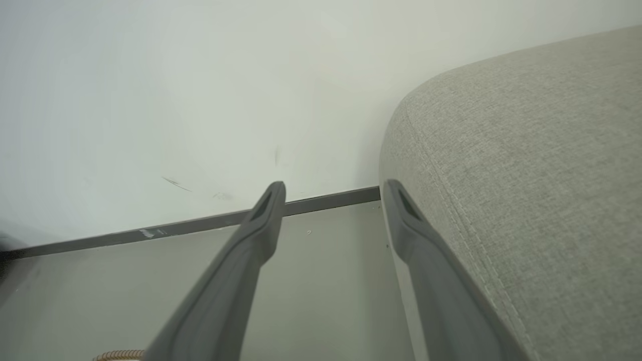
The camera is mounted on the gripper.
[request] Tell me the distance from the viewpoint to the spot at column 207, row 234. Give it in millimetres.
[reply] 650
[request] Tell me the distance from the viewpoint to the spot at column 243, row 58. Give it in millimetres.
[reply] 367
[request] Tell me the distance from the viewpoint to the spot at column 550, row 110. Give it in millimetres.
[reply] 157
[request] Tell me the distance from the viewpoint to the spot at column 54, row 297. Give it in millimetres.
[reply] 618
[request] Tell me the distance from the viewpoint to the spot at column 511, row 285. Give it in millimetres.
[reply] 113
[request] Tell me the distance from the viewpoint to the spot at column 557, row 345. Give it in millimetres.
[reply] 91
